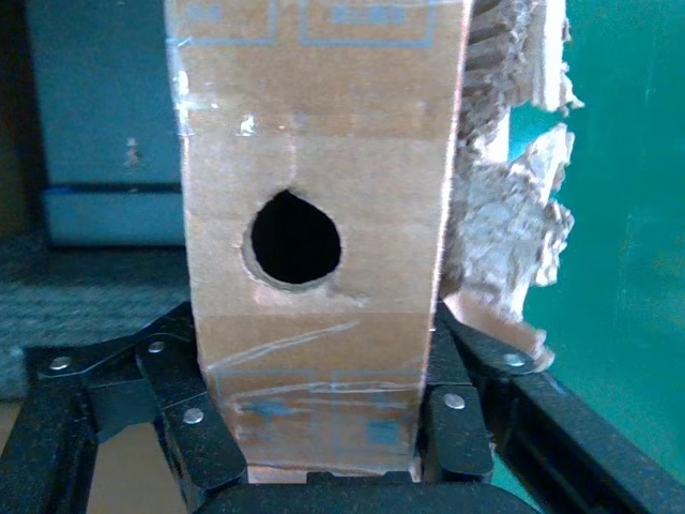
**Range to point 136,258?
[a] 49.3 cm
[b] 30.0 cm**
[b] 30.0 cm

**Range to point 207,480?
[a] 22.4 cm
[b] 7.1 cm
[c] 12.6 cm
[d] 4.0 cm**
[b] 7.1 cm

**Range to point 57,202?
[a] 60.0 cm
[b] 14.6 cm
[c] 7.2 cm
[d] 29.6 cm**
[d] 29.6 cm

**Range to point 34,189?
[a] 18.1 cm
[b] 9.2 cm
[c] 35.7 cm
[d] 4.7 cm**
[c] 35.7 cm

**Range to point 151,167?
[a] 7.8 cm
[b] 12.3 cm
[c] 30.9 cm
[d] 19.5 cm**
[c] 30.9 cm

**Range to point 155,192?
[a] 14.1 cm
[b] 30.6 cm
[c] 144.3 cm
[d] 66.4 cm**
[b] 30.6 cm

